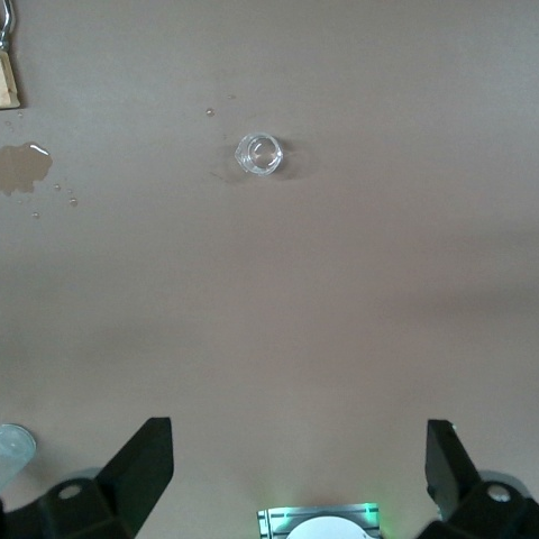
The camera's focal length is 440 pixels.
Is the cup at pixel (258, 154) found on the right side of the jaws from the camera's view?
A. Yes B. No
B
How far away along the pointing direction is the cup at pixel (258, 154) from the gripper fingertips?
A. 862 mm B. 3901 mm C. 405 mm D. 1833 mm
C
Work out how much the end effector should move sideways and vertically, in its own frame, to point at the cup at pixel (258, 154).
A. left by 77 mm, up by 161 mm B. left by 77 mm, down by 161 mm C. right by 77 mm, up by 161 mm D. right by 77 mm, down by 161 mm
A
